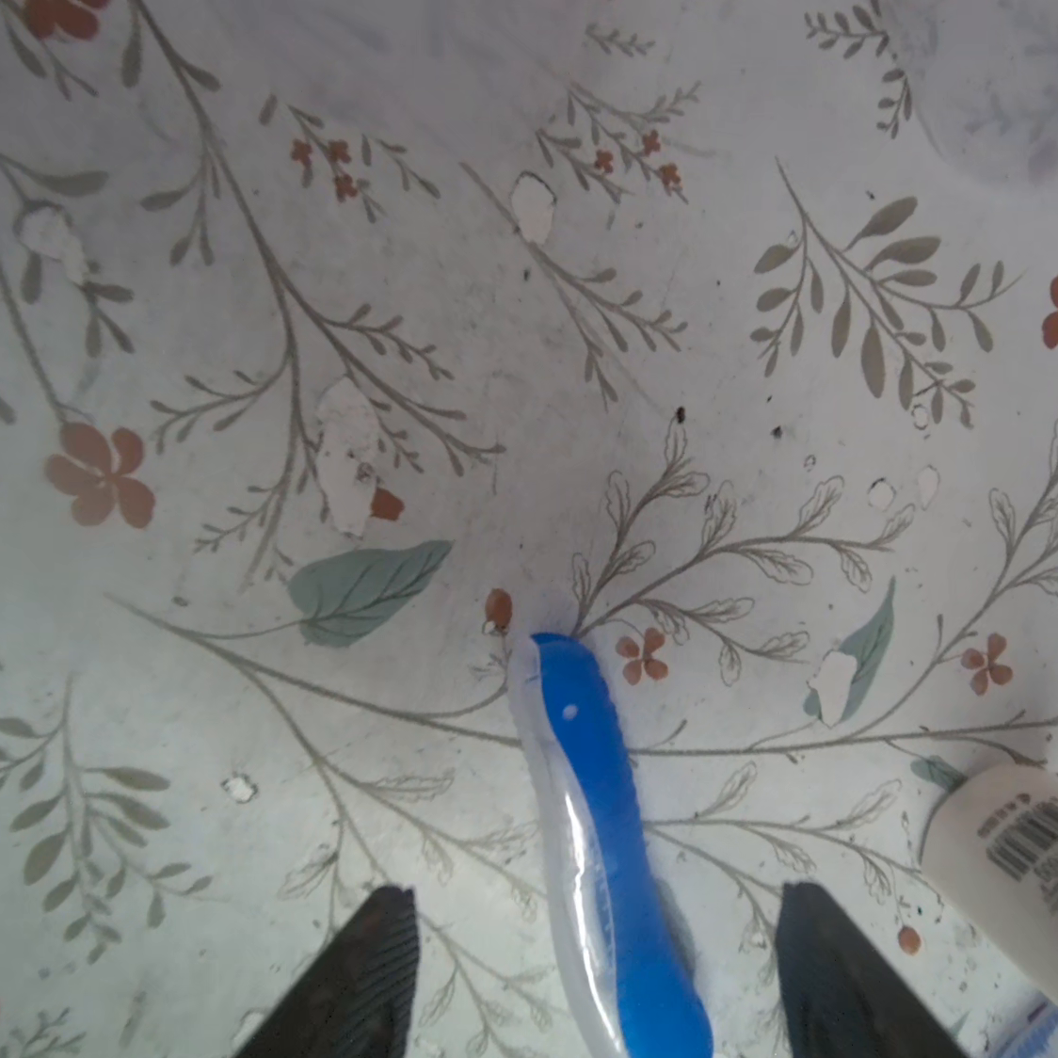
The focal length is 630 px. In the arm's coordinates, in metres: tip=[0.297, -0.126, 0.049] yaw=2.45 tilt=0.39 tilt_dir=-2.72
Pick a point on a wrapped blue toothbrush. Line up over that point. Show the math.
Wrapped blue toothbrush: at (612, 850)
Going straight down, the gripper lands at: (583, 800)
Gap right in the image ≈ 0.006 m
Gap up in the image ≈ -0.011 m
Image right, in the arm's axes = (cos(yaw), sin(yaw)) = (cos(2.45), sin(2.45)) = (-0.770, 0.638)
Image up, in the arm's axes = (-sin(yaw), cos(yaw)) = (-0.638, -0.770)
Move = gap right * image right + gap up * image up = 0.006 * (-0.770, 0.638) + (-0.011) * (-0.638, -0.770) = (0.002, 0.012) m
Target = tip + move = (0.297, -0.126) + (0.002, 0.012) = (0.299, -0.114) m
Distance to move = sqrt(0.002^2 + 0.012^2) = 0.012 m
Lined up before the move (within 0.02 m)? 0.012 < 0.02, so yes
